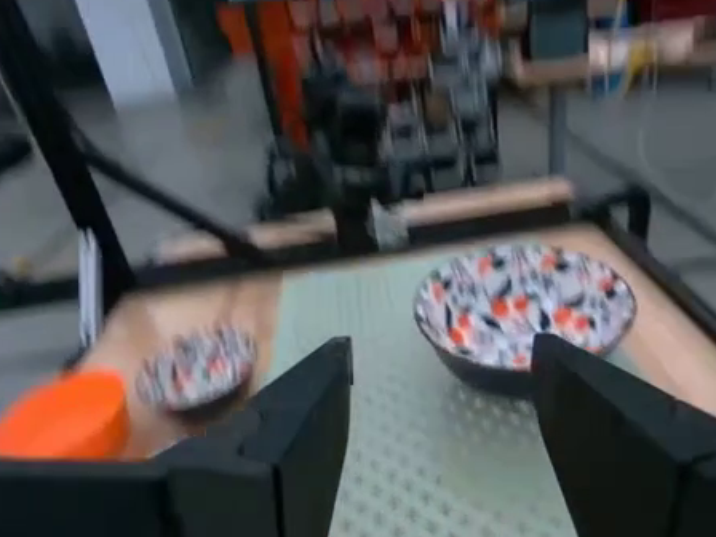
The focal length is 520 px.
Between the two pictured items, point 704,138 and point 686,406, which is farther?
point 704,138

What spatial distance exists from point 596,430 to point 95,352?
765 millimetres

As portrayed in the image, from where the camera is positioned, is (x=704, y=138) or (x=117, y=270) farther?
(x=704, y=138)

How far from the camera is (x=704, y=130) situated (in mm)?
3267

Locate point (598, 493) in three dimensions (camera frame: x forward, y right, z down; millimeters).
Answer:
(76, 37, 34)

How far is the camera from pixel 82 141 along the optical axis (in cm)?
73.5

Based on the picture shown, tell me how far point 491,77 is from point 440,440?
215.2 cm

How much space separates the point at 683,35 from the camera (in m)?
2.21

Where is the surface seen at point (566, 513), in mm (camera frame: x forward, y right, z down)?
(379, 158, 186)

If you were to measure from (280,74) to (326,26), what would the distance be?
0.43 m

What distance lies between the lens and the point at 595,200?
30.14 inches

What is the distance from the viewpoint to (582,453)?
8.1cm

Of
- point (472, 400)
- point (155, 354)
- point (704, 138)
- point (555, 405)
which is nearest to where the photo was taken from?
point (555, 405)

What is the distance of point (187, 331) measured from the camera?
28.62 inches

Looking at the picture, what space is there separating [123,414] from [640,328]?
550 millimetres

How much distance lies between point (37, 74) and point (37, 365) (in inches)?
15.59

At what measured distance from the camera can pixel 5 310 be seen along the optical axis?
88.6 cm

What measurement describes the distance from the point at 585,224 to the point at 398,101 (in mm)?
1838

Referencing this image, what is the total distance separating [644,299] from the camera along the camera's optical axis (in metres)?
0.57

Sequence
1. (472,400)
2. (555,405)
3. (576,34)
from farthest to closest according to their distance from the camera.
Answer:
(576,34)
(472,400)
(555,405)

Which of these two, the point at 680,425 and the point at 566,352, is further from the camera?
the point at 566,352

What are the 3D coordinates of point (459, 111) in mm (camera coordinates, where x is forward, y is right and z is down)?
(2386, 478, -737)

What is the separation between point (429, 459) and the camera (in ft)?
1.48
